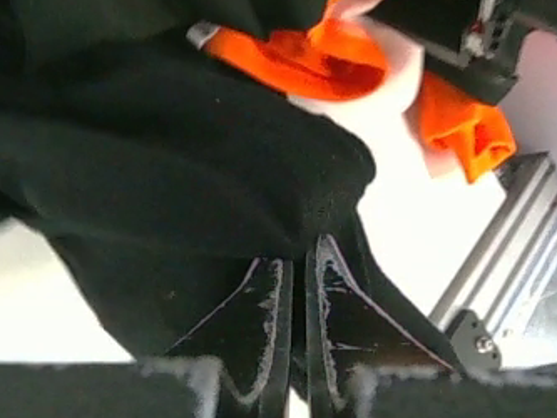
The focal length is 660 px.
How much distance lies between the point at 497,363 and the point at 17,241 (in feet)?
1.41

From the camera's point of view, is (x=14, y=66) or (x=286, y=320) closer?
(x=286, y=320)

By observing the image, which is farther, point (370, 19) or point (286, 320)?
point (370, 19)

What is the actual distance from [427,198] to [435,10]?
20.1 centimetres

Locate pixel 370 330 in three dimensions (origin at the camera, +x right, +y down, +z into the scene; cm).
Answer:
(1.3, 1.7, 9.1)

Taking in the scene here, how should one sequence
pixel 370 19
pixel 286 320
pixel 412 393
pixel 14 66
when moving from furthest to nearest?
pixel 370 19 > pixel 14 66 > pixel 286 320 > pixel 412 393

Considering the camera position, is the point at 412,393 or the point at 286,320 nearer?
the point at 412,393

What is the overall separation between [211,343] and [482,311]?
55.7cm

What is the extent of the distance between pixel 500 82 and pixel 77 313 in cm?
36.9

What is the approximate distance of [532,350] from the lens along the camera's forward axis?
640 mm

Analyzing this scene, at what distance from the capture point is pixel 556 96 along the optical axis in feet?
2.06

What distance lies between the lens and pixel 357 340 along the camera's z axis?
0.287 ft

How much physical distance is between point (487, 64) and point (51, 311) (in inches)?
14.48

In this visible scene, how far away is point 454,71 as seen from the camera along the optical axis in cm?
52.7

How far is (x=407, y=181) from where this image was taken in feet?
1.85

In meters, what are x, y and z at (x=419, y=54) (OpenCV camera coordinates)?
(0.105, -0.116, 0.478)

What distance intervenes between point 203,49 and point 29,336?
190 millimetres

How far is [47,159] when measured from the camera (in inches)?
7.77

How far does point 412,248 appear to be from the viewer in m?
0.56

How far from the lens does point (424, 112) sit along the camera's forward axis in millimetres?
564

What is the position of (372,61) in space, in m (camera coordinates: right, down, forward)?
(0.062, -0.097, 0.422)

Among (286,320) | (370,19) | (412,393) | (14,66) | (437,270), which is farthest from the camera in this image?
(437,270)

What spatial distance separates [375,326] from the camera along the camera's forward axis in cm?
9.2
